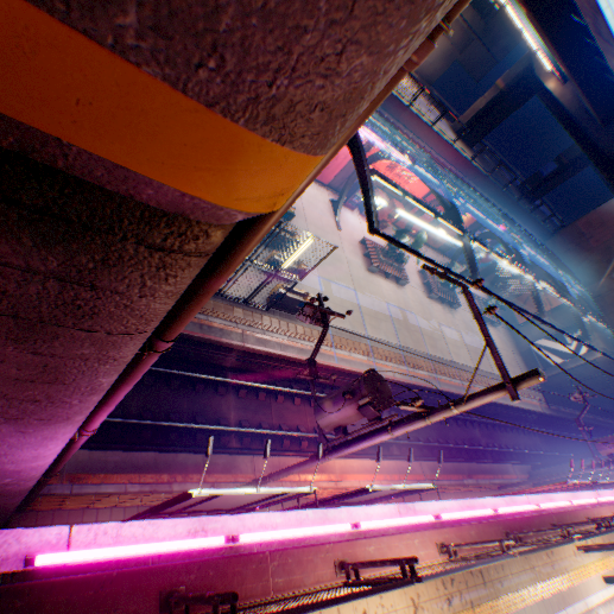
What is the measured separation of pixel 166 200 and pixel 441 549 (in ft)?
25.0

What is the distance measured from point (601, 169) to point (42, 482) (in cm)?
3612

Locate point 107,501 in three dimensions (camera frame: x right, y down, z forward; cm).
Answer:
(-540, 527, 957)

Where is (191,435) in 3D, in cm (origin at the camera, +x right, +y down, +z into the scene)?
(-426, 474, 1342)

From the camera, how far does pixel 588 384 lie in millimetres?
39922

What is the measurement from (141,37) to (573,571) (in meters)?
15.6

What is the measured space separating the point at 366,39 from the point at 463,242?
19426mm

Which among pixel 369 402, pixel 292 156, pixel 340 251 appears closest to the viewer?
pixel 292 156

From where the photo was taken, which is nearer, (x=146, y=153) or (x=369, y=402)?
(x=146, y=153)

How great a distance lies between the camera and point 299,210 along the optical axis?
24709mm

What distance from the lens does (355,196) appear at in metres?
29.1

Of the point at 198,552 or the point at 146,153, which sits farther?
the point at 198,552

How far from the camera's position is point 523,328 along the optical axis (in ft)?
126

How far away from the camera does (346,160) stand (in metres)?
27.1

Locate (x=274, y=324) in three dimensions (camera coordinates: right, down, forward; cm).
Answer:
(-154, 87, 1760)

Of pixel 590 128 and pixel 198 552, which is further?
pixel 590 128

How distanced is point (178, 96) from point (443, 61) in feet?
172

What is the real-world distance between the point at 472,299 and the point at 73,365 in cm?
605

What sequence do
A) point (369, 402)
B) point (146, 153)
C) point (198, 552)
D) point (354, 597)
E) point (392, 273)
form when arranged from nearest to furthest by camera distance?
point (146, 153)
point (354, 597)
point (198, 552)
point (369, 402)
point (392, 273)

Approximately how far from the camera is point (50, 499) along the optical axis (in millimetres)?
8816

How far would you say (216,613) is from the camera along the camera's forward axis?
2935 mm

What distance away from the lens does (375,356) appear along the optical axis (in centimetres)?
2161

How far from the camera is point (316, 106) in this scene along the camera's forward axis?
4.14ft
